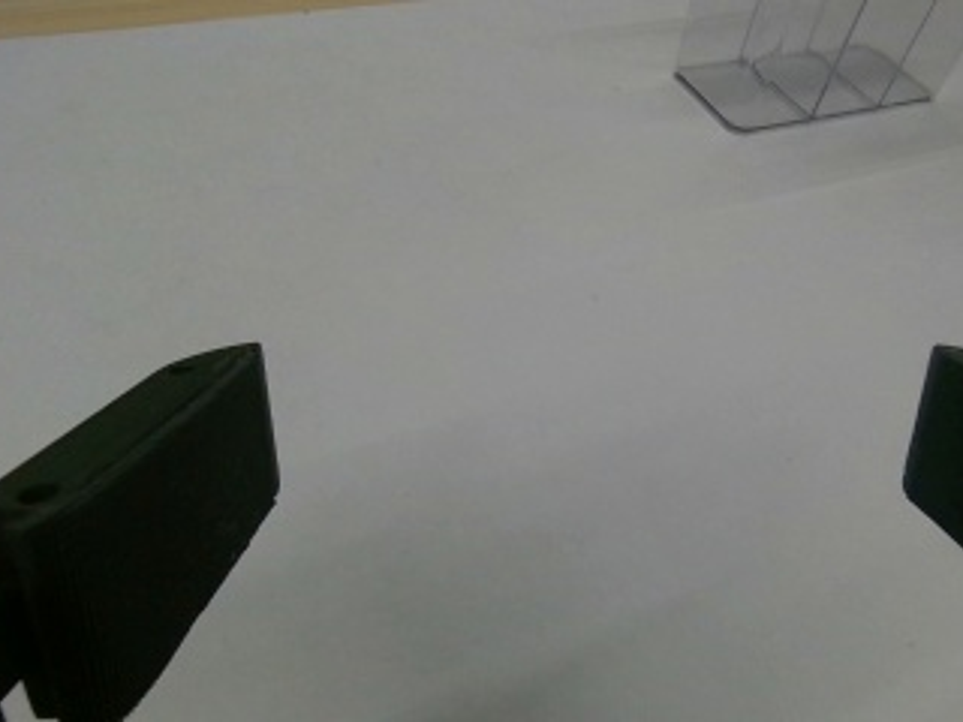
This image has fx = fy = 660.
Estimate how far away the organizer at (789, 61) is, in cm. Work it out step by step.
True span ~ 13.2 cm
Edges: (678, 66), (952, 66)
Span in the image = 952 - 678 = 274 px
Depth = focal length * true span / span in the image = 660 * 13.2 / 274 = 31.8 cm
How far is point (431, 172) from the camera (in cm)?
25.9
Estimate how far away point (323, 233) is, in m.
0.23
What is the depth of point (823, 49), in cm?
29.1
